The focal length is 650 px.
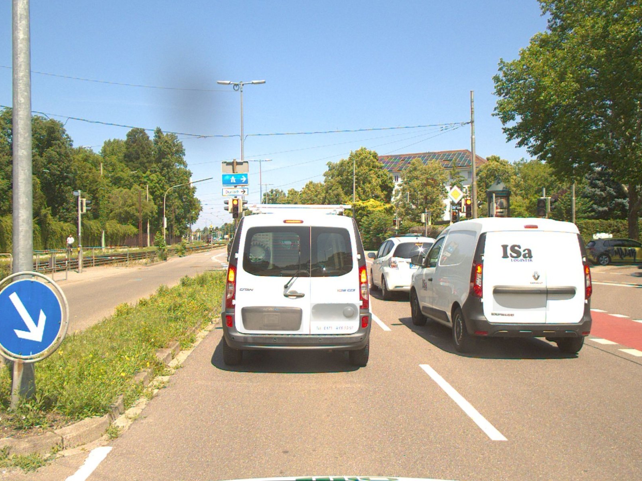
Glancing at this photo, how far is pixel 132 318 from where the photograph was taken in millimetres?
10251

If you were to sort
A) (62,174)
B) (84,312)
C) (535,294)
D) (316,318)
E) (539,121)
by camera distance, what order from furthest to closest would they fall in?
(62,174), (539,121), (84,312), (535,294), (316,318)

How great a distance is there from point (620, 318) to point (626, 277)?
548 inches

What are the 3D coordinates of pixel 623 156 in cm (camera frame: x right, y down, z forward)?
(2131, -567, 4588)

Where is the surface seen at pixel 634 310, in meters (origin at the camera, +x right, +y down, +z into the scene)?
(6.82, 1.45, 14.22)

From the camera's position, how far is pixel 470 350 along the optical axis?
873 centimetres

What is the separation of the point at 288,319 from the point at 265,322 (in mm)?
264

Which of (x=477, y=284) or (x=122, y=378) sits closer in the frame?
(x=122, y=378)

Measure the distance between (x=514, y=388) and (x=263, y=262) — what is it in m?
3.10

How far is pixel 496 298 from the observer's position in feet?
27.4

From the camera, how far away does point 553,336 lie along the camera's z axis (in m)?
8.94

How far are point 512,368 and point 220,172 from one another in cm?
2249

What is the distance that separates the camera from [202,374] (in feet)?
23.5

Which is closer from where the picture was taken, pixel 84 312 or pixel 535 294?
pixel 535 294

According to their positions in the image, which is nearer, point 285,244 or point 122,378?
point 122,378

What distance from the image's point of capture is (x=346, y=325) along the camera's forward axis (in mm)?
7265

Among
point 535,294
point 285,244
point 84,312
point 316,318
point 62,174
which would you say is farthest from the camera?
point 62,174

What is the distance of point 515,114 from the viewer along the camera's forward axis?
44.5m

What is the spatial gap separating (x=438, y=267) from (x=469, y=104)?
119 feet

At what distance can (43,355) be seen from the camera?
516cm

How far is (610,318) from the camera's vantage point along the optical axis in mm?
12741

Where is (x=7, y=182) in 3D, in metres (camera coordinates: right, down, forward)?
(-27.00, -4.71, 55.36)

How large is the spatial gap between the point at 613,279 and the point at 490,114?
73.0ft
